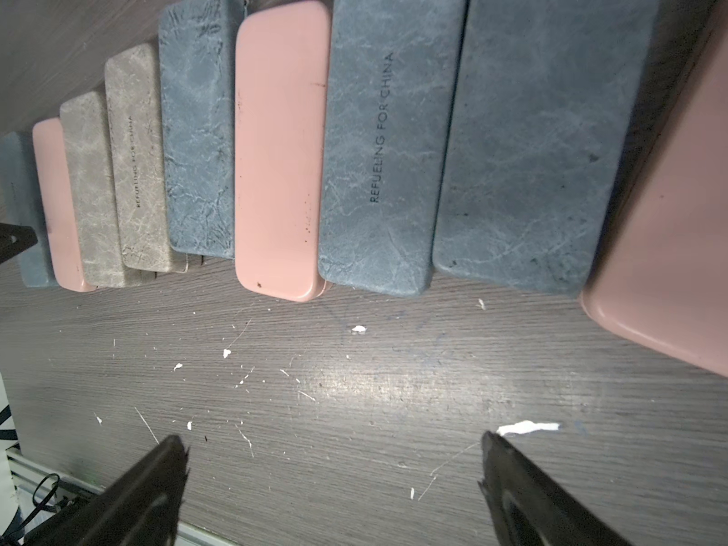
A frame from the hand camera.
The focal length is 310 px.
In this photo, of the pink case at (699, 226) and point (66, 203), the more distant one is point (66, 203).
